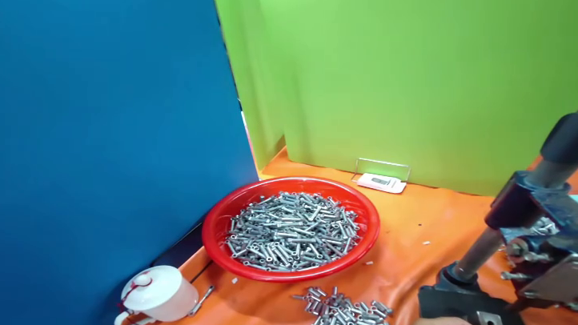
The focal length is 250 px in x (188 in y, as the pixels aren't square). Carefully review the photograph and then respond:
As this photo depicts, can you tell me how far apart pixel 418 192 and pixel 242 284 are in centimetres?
52.4

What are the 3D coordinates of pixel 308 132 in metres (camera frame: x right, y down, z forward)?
(0.059, -0.113, 0.771)

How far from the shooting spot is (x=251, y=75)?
66.6 cm

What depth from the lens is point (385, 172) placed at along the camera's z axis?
0.706 m

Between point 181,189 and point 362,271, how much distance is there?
0.400 metres

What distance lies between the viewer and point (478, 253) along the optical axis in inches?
13.07

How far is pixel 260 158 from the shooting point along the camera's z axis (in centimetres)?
83.3

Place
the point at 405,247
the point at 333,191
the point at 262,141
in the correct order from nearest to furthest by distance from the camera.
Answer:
the point at 405,247, the point at 333,191, the point at 262,141

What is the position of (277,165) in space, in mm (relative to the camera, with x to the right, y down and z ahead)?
(-39, 17, 849)

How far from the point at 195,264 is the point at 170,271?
0.124 meters

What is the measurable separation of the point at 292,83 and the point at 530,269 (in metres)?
0.632

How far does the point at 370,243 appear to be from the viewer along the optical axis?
0.405 metres

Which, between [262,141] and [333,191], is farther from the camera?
[262,141]

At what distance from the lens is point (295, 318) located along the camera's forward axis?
1.175 ft

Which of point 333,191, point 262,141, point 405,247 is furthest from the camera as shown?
point 262,141

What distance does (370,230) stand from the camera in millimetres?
427

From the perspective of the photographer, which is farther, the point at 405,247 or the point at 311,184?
the point at 311,184

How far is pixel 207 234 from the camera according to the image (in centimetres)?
45.0

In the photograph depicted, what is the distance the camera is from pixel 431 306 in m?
0.341

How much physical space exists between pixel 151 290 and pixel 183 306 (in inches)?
3.12

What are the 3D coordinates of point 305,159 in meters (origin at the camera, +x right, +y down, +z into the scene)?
(0.053, -0.008, 0.819)

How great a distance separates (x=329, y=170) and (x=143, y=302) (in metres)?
0.622
